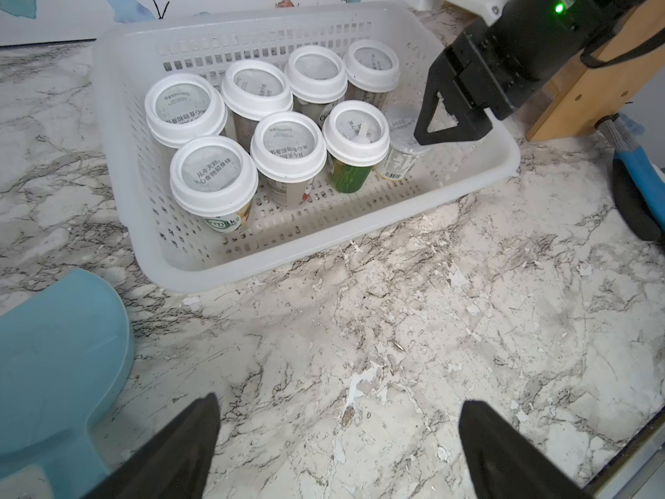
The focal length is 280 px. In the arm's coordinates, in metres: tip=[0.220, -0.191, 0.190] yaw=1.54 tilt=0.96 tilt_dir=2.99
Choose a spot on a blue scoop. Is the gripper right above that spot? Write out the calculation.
Blue scoop: at (22, 367)
Where the gripper would land: (305, 410)
Offset right in the image ≈ -0.236 m
Offset up in the image ≈ 0.031 m
Image right, in the arm's axes = (cos(yaw), sin(yaw)) = (cos(1.54), sin(1.54)) = (0.031, 1.000)
Image up, in the arm's axes = (-sin(yaw), cos(yaw)) = (-1.000, 0.031)
Move = offset right × image right + offset up × image up = -0.236 × (0.031, 1.000) + 0.031 × (-1.000, 0.031) = (-0.038, -0.235) m
Target = tip + move = (0.220, -0.191) + (-0.038, -0.235) = (0.182, -0.426) m
Distance to move = √((-0.038)² + (-0.235)²) = 0.238 m
Lined up (within 0.02 m)? 0.238 ≥ 0.02, so no
